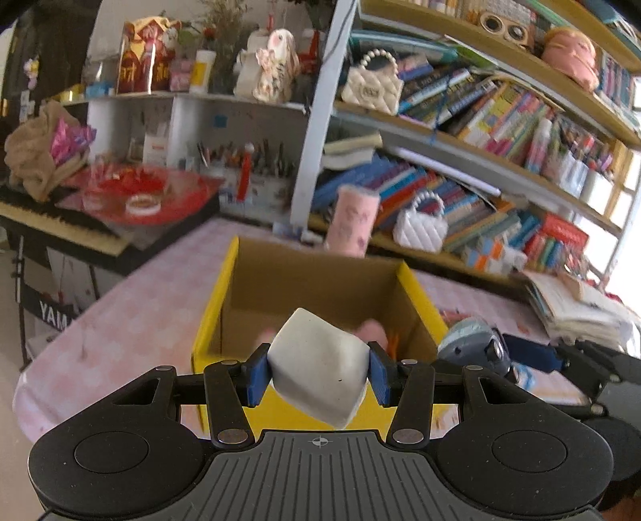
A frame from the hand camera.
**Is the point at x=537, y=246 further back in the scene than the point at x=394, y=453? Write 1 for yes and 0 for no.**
1

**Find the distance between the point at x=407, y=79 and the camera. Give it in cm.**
Maybe 56.6 cm.

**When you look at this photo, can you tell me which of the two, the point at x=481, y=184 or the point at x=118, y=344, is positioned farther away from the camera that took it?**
The point at x=481, y=184 is the farther one.

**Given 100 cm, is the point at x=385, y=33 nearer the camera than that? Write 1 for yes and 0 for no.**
1

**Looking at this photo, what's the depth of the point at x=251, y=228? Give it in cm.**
Close to 69.4 cm.

